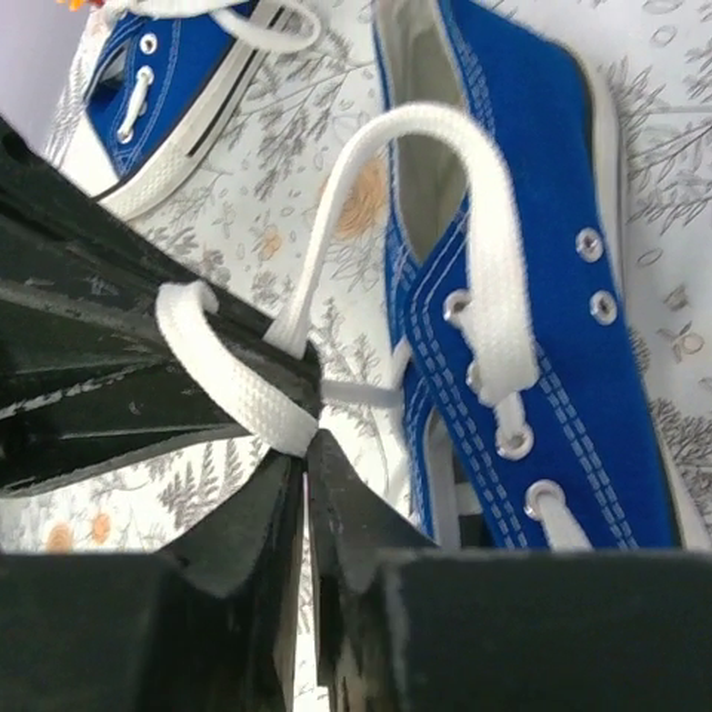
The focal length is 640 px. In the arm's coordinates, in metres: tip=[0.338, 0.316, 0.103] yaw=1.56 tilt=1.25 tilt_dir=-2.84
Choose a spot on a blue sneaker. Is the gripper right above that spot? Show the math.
Blue sneaker: pixel (540, 463)
Where the gripper would land: (398, 454)
Error right in the image: about 0.037 m
Error up in the image: about -0.005 m
Image right, in the arm's axes = (cos(yaw), sin(yaw)) = (cos(1.56), sin(1.56)) = (0.011, 1.000)
Image up, in the arm's axes = (-sin(yaw), cos(yaw)) = (-1.000, 0.011)
Move = error right * image right + error up * image up = 0.037 * (0.011, 1.000) + (-0.005) * (-1.000, 0.011) = (0.005, 0.037) m
Goal = tip + move = (0.338, 0.316) + (0.005, 0.037) = (0.343, 0.353) m
Distance to move = sqrt(0.005^2 + 0.037^2) = 0.037 m
Lined up (within 0.02 m)? 0.037 >= 0.02, so no
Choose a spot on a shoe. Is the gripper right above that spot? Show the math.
Shoe: pixel (169, 58)
Where the gripper would land: (398, 454)
Error right in the image: about -0.151 m
Error up in the image: about 0.227 m
Image right, in the arm's axes = (cos(yaw), sin(yaw)) = (cos(1.56), sin(1.56)) = (0.011, 1.000)
Image up, in the arm's axes = (-sin(yaw), cos(yaw)) = (-1.000, 0.011)
Move = error right * image right + error up * image up = -0.151 * (0.011, 1.000) + 0.227 * (-1.000, 0.011) = (-0.229, -0.149) m
Goal = tip + move = (0.338, 0.316) + (-0.229, -0.149) = (0.109, 0.167) m
Distance to move = sqrt((-0.229)^2 + (-0.149)^2) = 0.273 m
Lined up (within 0.02 m)? 0.273 >= 0.02, so no
